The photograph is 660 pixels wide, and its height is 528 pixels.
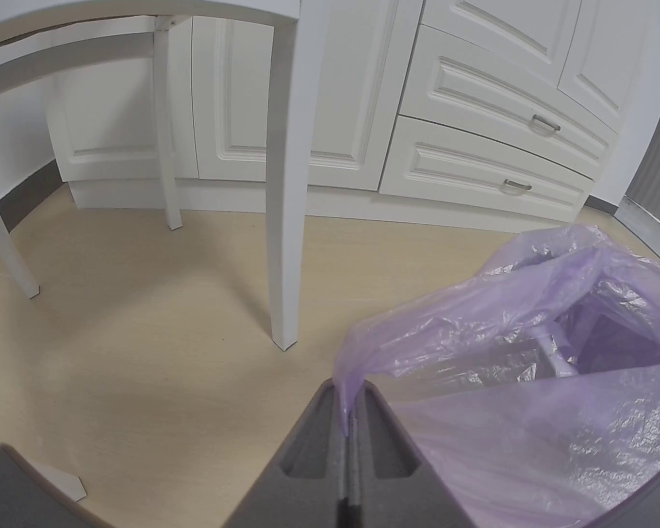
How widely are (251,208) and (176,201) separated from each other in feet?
0.547

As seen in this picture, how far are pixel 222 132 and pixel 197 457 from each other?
52.0 centimetres

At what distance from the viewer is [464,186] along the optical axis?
563 mm

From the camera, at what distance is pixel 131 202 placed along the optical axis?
0.518 meters

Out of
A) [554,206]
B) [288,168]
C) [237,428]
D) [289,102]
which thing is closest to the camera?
[289,102]

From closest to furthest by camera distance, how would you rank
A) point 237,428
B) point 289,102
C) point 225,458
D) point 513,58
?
point 289,102 < point 225,458 < point 237,428 < point 513,58

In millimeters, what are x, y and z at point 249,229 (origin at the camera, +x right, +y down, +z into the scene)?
(-173, -73, 528)

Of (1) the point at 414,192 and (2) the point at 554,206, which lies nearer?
(1) the point at 414,192

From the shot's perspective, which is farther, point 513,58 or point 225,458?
point 513,58

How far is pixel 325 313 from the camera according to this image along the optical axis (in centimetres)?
39.0

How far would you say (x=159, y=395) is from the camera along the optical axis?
0.830 feet

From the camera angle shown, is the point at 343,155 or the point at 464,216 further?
the point at 464,216

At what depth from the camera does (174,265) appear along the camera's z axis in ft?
1.367

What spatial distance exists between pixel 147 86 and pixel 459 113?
63.5cm

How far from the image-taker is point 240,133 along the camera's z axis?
0.445 meters

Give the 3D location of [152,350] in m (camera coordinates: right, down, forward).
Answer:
(-0.241, 0.118, 0.293)

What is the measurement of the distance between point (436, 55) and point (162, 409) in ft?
2.297

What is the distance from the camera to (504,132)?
466mm

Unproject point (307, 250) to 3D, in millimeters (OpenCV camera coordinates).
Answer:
(-46, -27, 504)

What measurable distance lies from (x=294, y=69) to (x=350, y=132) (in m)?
0.368

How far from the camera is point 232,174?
50.1 cm

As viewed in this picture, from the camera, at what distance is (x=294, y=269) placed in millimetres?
249

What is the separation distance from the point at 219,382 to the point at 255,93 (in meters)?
0.471
